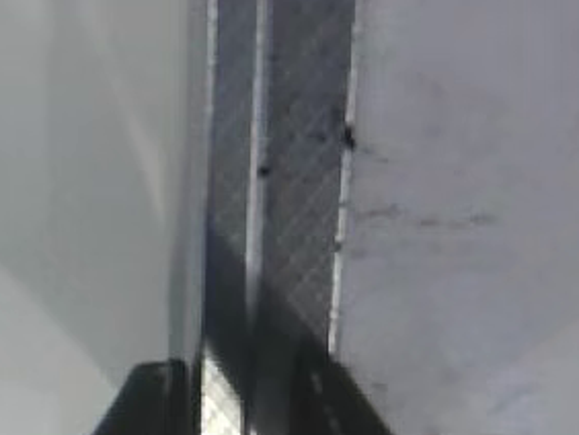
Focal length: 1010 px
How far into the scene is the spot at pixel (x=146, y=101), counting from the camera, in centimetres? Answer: It's roughly 11cm from the lens.
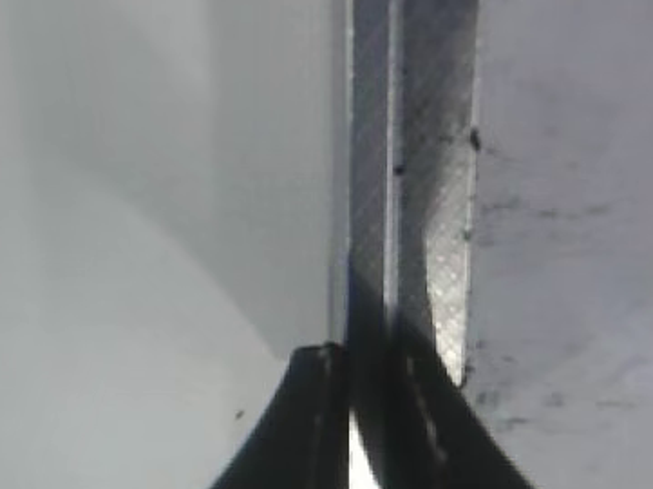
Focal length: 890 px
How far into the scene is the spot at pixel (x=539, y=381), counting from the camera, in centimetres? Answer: It's roughly 13cm from the lens.
